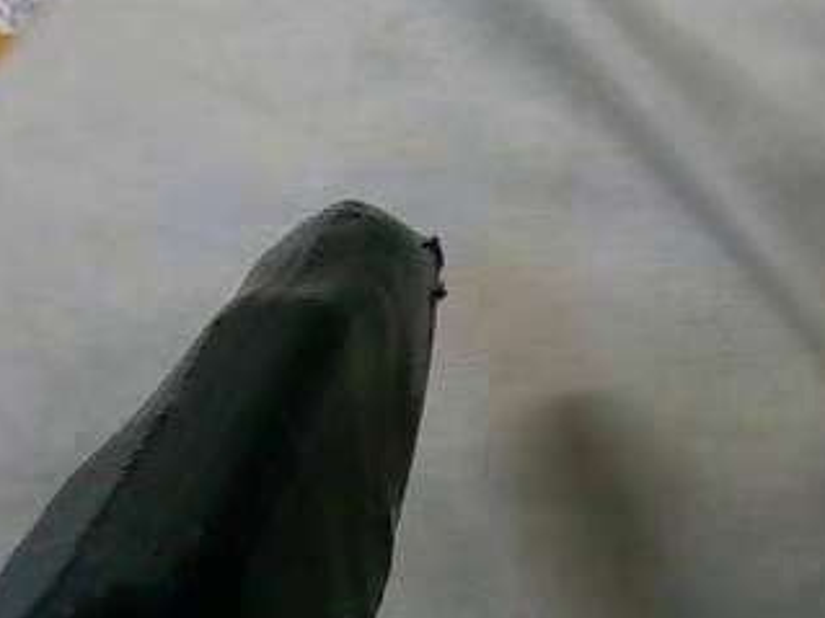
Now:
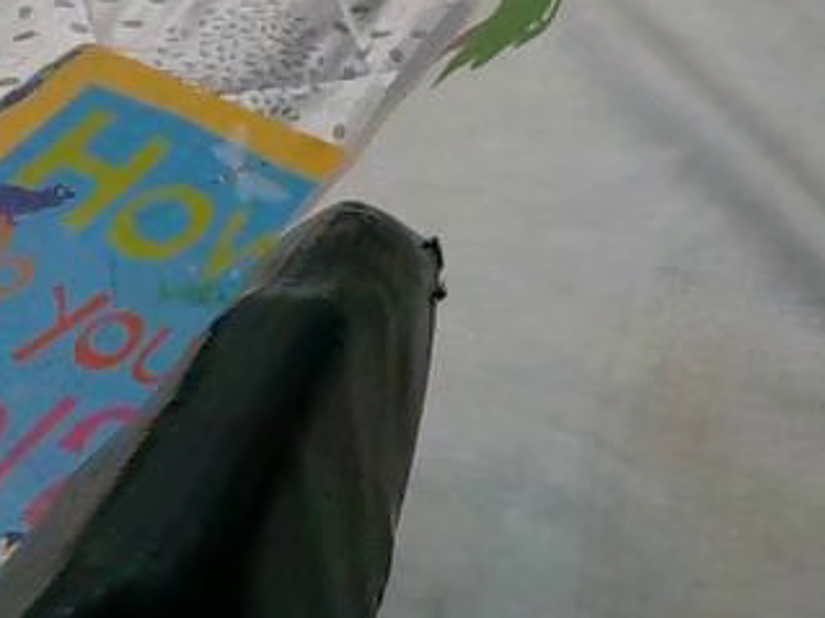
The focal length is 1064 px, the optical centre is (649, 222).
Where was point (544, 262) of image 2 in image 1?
[222, 69]
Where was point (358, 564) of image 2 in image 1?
on the gripper
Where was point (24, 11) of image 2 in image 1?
out of view
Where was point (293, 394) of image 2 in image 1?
on the gripper
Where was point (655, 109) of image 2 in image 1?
out of view
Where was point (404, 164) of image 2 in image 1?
out of view
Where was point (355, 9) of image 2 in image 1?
out of view
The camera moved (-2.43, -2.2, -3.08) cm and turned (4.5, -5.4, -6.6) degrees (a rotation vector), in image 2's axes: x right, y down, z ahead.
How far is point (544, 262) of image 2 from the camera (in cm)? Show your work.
In image 1: (222, 69)
Lens distortion: small
With the camera's turn undone = (222, 69) rotated by (-4.5, 5.4, 6.6) degrees = (352, 117)
Parallax in x = 352 − 544 = -192 px
Pixels from centre = 352 − 649 = -297 px
Depth = (focal length × move right − pixels from centre × move ahead) ÷ parallax = (1064 × (-2.43) − (-297) × (-3.08)) ÷ (-192) = (-2585.52 − 914.76) ÷ (-192) = -3500.28 ÷ (-192) = 18.2 cm
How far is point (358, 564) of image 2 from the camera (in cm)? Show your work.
In image 1: it moves with the camera, so can't triangulate
Depth ≈ 8.2 cm
